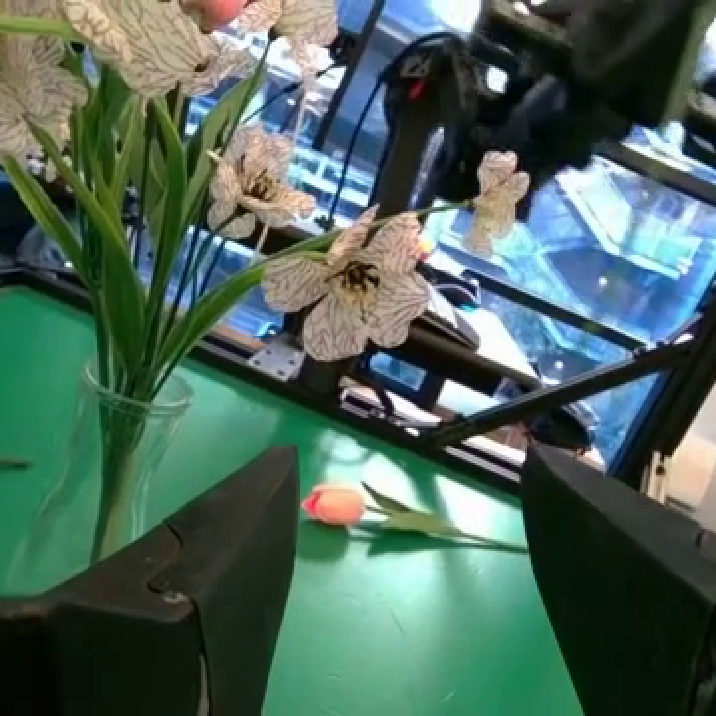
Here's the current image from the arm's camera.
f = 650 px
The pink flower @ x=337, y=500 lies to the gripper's left.
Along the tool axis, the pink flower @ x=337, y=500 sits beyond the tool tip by 14.0 in.
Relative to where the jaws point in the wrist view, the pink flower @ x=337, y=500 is 8.8 in down.
